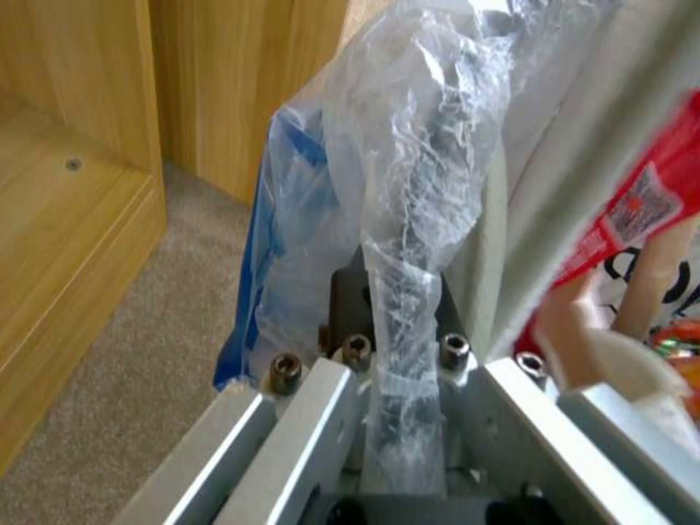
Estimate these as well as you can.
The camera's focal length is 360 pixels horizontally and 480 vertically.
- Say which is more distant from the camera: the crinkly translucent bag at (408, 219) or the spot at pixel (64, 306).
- the spot at pixel (64, 306)
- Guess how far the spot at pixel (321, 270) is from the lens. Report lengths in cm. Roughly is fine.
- around 15 cm
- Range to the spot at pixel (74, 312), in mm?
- around 350 mm
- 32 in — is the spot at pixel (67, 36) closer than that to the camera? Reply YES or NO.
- YES
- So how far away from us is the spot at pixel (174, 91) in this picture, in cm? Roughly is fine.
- around 47 cm
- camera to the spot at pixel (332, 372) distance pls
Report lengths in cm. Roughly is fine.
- around 9 cm
